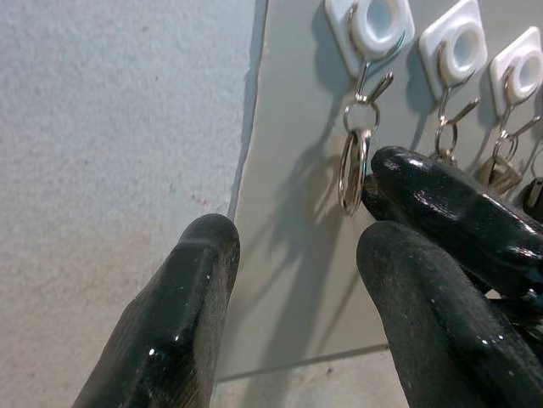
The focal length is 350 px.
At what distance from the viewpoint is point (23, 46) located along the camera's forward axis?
11.5cm

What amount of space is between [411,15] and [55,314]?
0.697ft

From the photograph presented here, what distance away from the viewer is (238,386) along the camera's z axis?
21.4 centimetres

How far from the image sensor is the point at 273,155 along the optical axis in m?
0.167

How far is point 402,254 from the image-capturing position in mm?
79

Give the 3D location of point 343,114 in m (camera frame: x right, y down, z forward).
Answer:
(0.033, -0.046, 0.172)

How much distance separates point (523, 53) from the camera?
20.4cm

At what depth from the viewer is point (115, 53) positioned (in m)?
0.127

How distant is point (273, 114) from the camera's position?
15.9 cm

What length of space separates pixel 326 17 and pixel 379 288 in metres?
0.123

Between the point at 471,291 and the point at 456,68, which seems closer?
the point at 471,291

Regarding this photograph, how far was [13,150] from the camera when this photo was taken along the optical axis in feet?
0.407

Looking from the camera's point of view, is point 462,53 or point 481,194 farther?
point 462,53

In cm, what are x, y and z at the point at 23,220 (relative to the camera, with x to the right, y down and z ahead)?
(-9.9, 0.5, 13.3)

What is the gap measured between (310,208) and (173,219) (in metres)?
0.071

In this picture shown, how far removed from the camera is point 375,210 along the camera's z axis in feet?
0.585

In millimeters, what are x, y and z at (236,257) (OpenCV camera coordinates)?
(-12, 15, 105)

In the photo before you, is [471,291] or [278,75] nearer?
[471,291]

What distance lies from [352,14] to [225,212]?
0.358 feet

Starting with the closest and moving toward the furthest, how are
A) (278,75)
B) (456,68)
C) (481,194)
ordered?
(481,194) → (278,75) → (456,68)

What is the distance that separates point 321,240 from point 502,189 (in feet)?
0.483

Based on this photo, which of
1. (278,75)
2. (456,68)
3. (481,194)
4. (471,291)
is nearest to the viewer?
(471,291)

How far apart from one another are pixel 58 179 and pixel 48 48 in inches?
1.87
